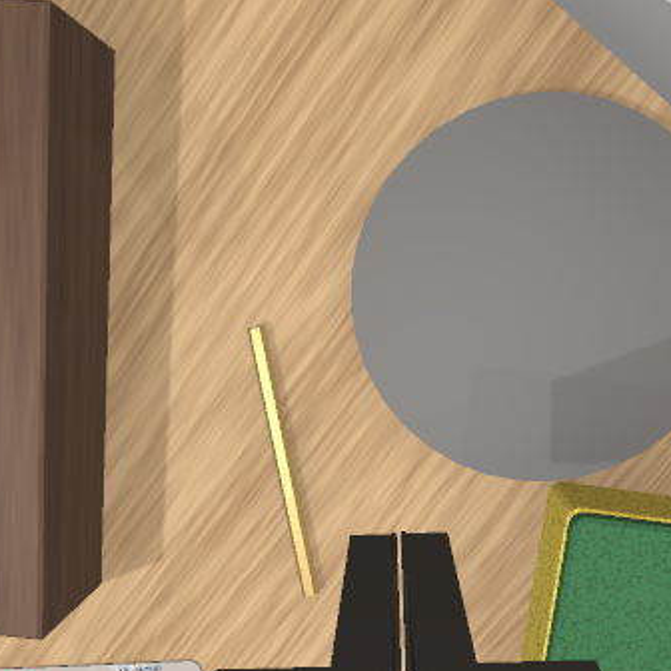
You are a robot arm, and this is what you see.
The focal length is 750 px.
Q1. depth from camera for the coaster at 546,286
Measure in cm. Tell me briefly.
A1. About 18.6 cm from the camera.

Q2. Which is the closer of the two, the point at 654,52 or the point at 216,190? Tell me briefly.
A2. The point at 654,52 is closer.

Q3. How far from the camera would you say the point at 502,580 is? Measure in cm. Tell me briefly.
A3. Roughly 19.6 cm from the viewpoint.

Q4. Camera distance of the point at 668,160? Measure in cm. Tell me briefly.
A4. I'd say 18.1 cm.

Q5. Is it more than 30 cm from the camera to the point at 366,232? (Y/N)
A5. N

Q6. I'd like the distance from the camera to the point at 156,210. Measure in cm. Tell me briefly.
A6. Around 19.9 cm.

